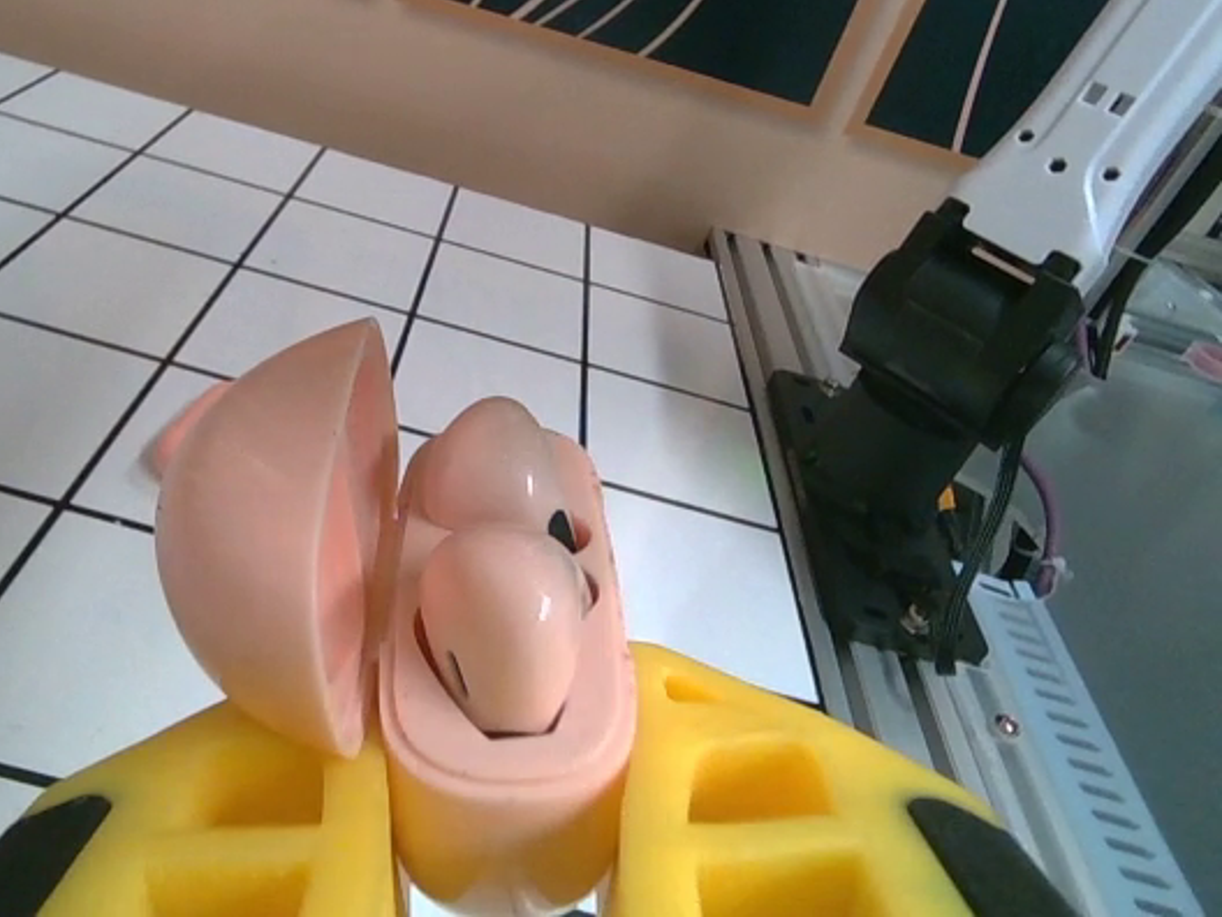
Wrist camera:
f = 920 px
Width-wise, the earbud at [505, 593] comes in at 0.012 meters.
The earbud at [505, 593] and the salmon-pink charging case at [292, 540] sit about 0.016 meters from each other.
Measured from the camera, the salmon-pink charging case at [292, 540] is 0.064 meters away.
